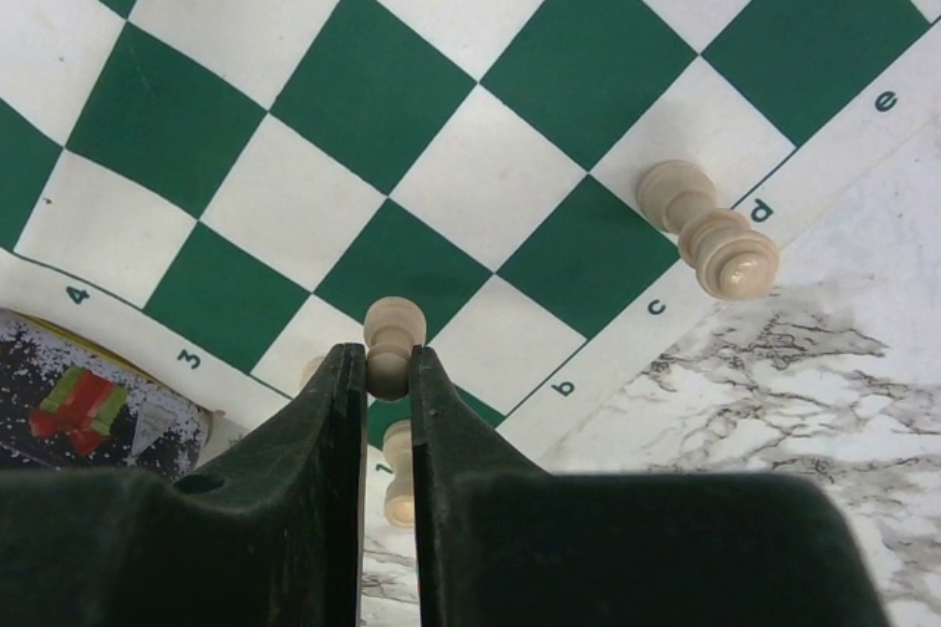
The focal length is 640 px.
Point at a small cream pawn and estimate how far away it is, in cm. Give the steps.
Position in the image: (727, 251)
Opposite edges: (682, 257), (731, 210)
Span in the image = sqrt((731 - 682)**2 + (257 - 210)**2) = 68 px
Actual span ~ 1.4 cm
Distance = focal length * actual span / span in the image = 640 * 1.4 / 68 = 13.2 cm
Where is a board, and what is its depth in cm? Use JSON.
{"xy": [219, 126], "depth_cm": 16.0}
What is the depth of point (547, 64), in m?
0.152
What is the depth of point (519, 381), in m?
0.198
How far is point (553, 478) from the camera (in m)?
0.034
